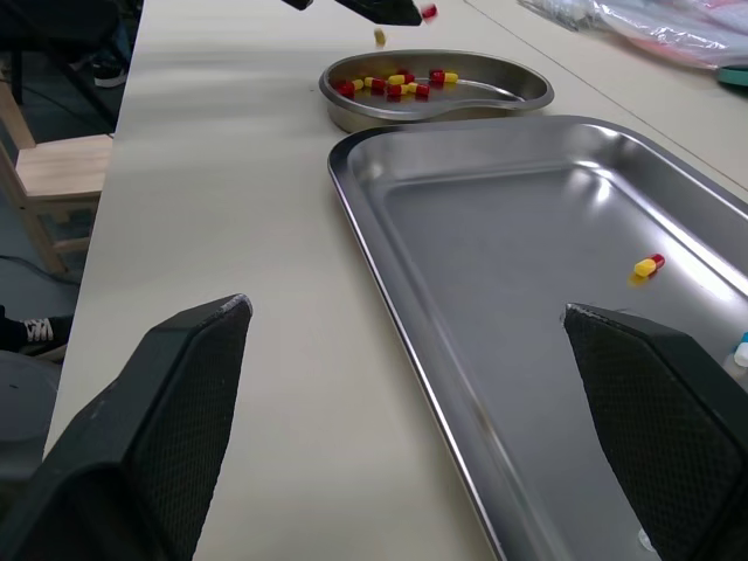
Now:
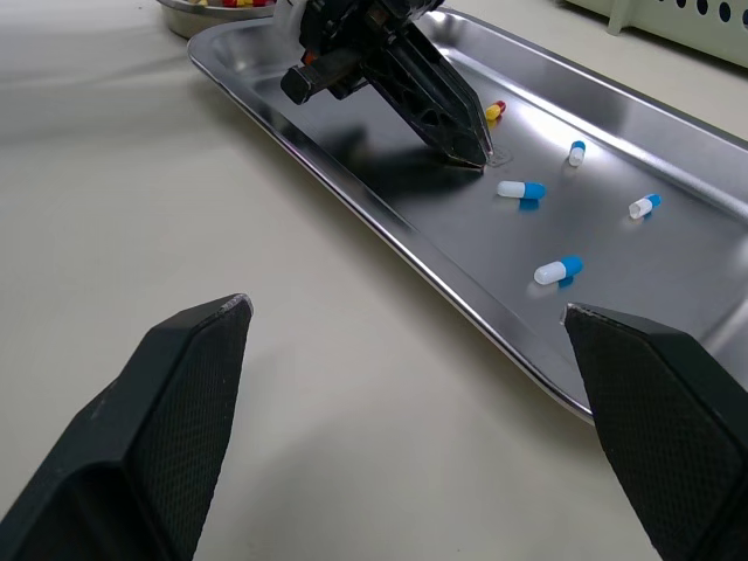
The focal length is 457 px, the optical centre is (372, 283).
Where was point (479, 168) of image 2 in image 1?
hidden
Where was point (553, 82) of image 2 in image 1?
[738, 239]
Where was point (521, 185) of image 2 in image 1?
hidden
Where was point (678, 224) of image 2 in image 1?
out of view
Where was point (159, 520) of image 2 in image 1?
on the gripper
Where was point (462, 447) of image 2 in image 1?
out of view
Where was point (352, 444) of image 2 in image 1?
out of view
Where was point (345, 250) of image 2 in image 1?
[410, 439]
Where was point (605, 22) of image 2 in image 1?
out of view
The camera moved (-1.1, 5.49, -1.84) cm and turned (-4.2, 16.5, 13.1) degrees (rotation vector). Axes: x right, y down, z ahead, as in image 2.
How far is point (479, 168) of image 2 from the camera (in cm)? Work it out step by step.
Same point in image 1: hidden, so can't triangulate
Depth: about 23.0 cm
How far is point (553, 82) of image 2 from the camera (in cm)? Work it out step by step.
Same point in image 1: (738, 239)
Lens distortion: too large to triangulate
Depth: about 29.6 cm
